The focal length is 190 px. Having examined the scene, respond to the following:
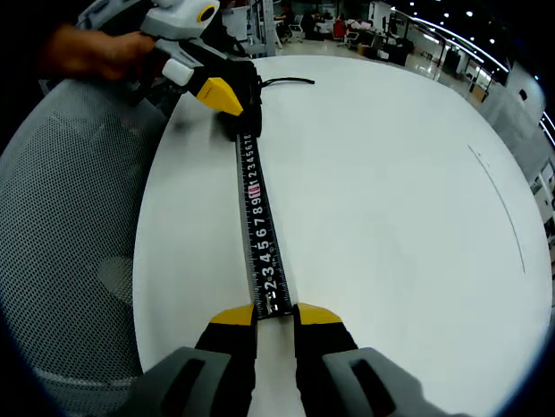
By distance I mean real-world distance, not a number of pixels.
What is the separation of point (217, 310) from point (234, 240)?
5.9 cm

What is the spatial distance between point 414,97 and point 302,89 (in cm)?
29.5

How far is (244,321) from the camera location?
8.1 centimetres

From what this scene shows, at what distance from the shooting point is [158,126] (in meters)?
0.255

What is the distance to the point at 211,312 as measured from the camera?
12.2cm

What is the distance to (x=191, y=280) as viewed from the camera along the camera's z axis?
0.135 metres

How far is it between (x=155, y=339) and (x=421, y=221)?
10.75 inches

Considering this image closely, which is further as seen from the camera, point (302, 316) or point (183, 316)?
point (183, 316)

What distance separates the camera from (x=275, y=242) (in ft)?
0.448

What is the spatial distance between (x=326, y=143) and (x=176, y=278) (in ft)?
0.683

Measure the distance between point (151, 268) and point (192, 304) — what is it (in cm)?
5.5

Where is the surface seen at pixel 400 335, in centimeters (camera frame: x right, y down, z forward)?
(10.0, 10.1, 10.2)

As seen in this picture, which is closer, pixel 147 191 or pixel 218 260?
pixel 218 260

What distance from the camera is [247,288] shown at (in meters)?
0.131

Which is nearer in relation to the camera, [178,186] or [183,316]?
[183,316]

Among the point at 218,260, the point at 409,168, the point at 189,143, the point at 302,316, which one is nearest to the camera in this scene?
the point at 302,316

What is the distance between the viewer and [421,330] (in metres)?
0.100

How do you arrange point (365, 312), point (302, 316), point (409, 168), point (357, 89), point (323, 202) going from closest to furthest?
point (302, 316) < point (365, 312) < point (323, 202) < point (409, 168) < point (357, 89)

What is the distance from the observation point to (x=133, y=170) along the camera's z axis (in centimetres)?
20.1

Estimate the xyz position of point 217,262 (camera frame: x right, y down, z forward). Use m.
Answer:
(-0.048, 0.043, 0.142)

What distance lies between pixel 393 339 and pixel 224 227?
0.565 feet

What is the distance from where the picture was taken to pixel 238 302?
0.414ft

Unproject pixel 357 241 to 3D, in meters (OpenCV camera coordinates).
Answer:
(0.067, 0.027, 0.146)
